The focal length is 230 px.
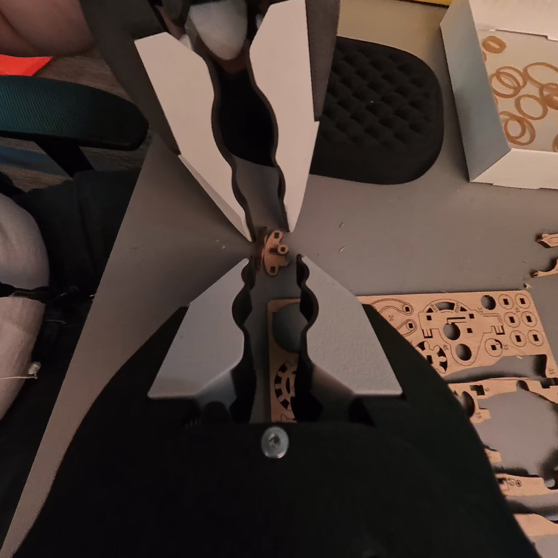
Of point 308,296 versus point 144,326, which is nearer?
point 308,296

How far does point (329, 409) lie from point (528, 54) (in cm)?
38.0

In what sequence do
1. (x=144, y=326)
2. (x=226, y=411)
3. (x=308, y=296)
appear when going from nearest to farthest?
(x=226, y=411)
(x=308, y=296)
(x=144, y=326)

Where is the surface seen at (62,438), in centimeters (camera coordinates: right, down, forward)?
(-11.5, 8.5, 12.5)

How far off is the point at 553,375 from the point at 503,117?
211 mm

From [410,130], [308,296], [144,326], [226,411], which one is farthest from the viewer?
[410,130]

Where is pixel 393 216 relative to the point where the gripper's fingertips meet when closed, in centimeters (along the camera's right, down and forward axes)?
(8.7, -3.3, 2.1)

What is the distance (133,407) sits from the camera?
0.198 feet

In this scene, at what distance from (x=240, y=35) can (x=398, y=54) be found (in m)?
0.159

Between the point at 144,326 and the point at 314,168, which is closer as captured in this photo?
the point at 144,326

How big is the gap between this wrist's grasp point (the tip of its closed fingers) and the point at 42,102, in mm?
409

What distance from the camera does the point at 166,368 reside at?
0.230 feet

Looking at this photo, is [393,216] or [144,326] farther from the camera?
[393,216]

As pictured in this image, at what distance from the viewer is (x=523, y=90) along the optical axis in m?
0.215

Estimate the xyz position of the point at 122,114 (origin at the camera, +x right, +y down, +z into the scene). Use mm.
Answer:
(-209, -220, 314)

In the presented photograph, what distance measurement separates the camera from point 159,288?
5.90 inches

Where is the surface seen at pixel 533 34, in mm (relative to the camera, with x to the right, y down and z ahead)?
(256, -246, 236)

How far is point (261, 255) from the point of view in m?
0.156

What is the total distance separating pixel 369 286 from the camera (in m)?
0.159

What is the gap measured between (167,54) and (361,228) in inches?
5.50

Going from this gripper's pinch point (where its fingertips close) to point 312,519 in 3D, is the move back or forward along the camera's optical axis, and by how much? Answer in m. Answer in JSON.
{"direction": "back", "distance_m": 0.113}

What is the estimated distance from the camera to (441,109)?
7.19 inches

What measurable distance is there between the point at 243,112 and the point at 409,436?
0.677 feet

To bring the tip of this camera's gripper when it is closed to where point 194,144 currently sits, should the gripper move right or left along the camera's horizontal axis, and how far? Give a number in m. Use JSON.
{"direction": "left", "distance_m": 0.039}

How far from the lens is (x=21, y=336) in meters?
0.222

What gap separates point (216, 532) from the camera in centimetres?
3.9

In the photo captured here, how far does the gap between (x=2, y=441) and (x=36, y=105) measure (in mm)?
396
